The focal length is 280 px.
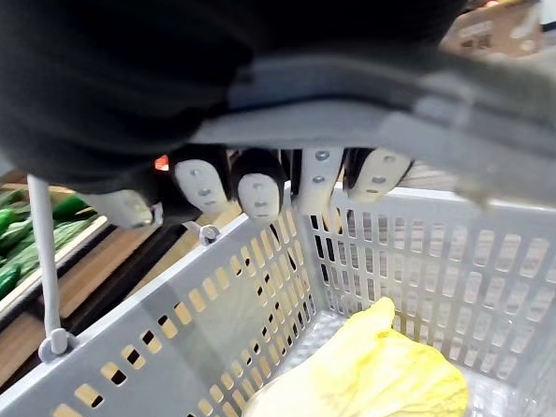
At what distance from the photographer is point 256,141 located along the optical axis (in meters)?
0.071

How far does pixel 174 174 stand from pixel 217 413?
0.258 meters

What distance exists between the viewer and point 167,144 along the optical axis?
0.065 meters

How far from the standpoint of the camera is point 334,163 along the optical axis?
8.2cm

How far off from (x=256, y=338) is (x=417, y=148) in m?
0.248

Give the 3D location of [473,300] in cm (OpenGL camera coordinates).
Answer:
(15.4, -7.3, -23.0)

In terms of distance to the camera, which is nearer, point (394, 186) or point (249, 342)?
point (394, 186)

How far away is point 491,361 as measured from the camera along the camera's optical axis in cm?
24.5

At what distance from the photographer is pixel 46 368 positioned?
139 millimetres

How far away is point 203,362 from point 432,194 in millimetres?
217

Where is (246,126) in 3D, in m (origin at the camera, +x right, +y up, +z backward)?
(-0.007, 0.019, -0.068)

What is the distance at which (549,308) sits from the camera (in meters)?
0.197

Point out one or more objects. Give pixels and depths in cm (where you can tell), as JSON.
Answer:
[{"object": "yellow cabbage", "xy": [373, 381]}, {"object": "handle", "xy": [457, 127], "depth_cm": 5.8}, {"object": "basket", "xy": [205, 315], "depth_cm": 21.6}]

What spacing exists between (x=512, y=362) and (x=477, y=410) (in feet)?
0.195

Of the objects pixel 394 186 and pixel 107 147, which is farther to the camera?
pixel 394 186

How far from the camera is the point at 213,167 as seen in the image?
80 millimetres

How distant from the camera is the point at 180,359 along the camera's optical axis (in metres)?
0.202

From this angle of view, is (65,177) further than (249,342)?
No
